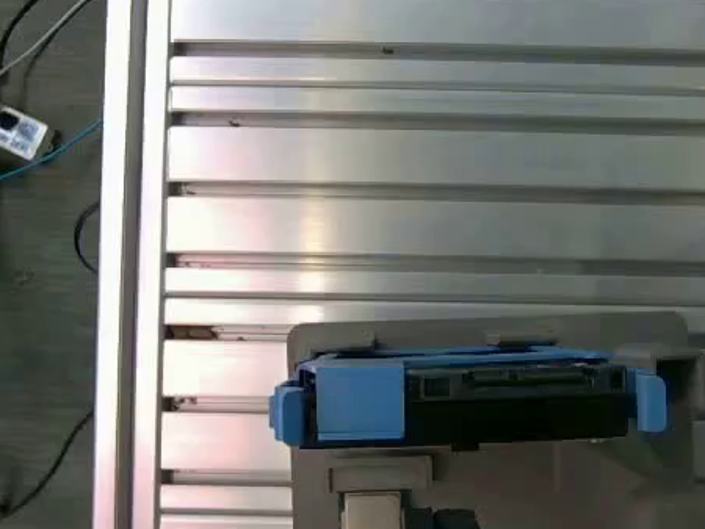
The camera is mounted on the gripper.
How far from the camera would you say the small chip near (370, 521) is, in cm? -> Maybe 32 cm.
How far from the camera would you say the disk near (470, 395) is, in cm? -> Maybe 18 cm.
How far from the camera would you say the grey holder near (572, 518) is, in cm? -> Maybe 32 cm.
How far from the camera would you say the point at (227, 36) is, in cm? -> Maybe 37 cm.
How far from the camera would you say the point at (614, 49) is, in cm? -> Maybe 35 cm.
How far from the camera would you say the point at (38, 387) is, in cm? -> Maybe 120 cm.
